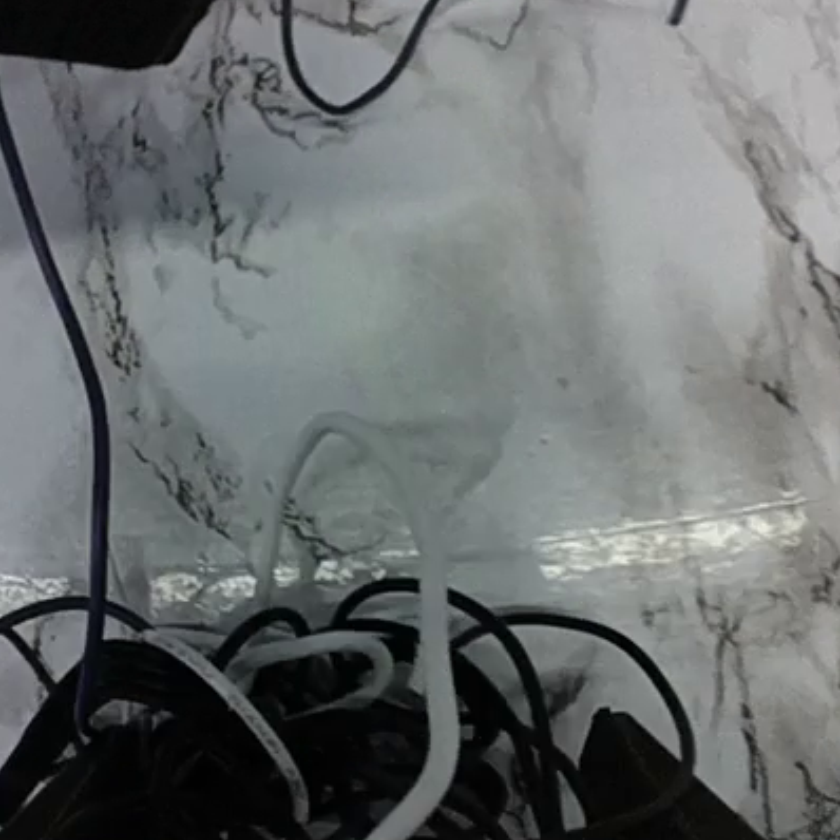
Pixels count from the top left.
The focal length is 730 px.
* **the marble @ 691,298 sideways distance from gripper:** 2.2 inches right
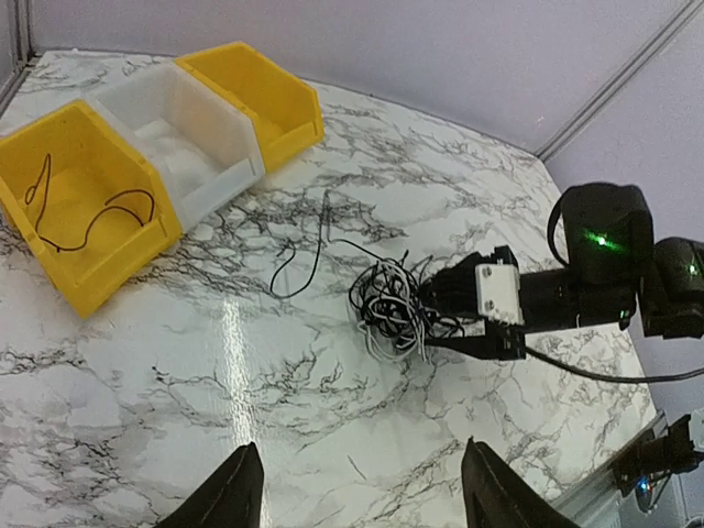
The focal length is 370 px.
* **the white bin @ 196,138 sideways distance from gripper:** 7.6 inches left
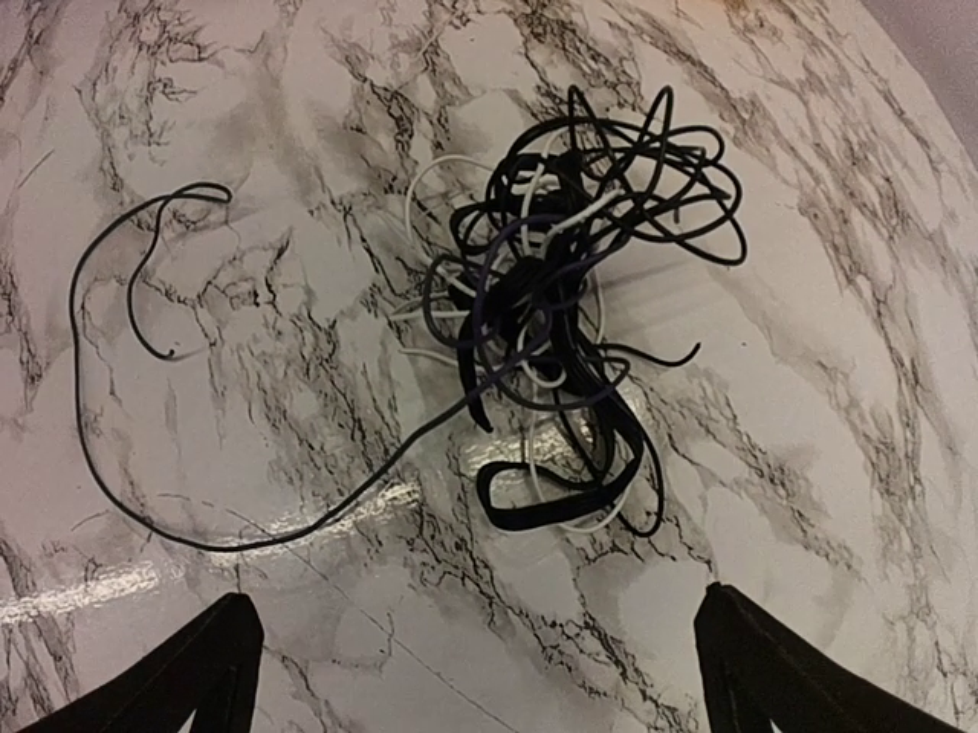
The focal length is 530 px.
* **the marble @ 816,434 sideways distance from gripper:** 5.7 inches right
